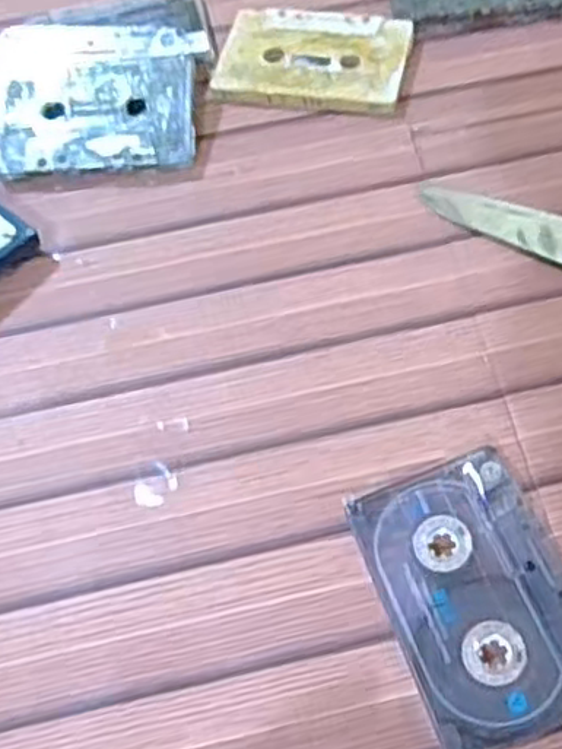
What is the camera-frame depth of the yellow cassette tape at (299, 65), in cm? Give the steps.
Edge pixels: (219, 53), (407, 67)
Physical size parallel to the image plane ≈ 10.2 cm
Apparent size = sqrt((407 - 219)^2 + (67 - 53)^2) = 189 px
Focal length ≈ 900 px
Depth = focal length * physical size / apparent size = 900 * 10.2 / 189 = 48.6 cm
